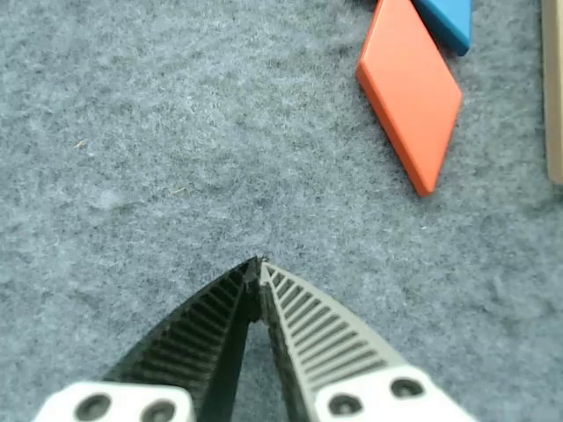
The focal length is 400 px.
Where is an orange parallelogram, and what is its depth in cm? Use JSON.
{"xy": [409, 89], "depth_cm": 12.7}
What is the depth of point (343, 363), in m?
0.08
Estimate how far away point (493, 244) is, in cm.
12.9
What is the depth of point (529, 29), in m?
0.14
